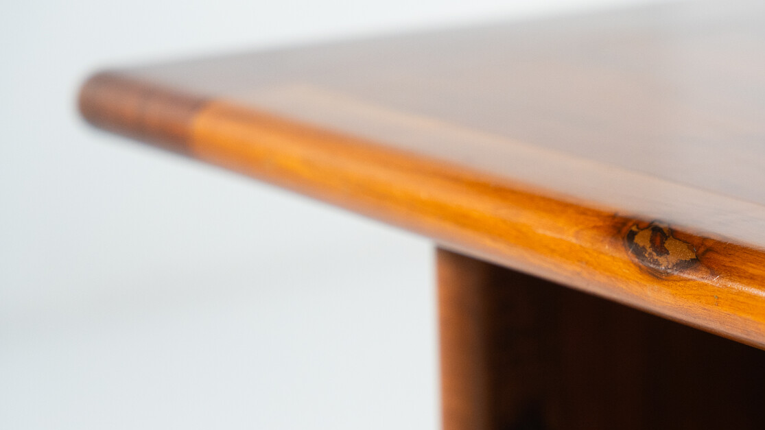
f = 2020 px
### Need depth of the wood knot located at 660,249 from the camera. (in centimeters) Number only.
54.5

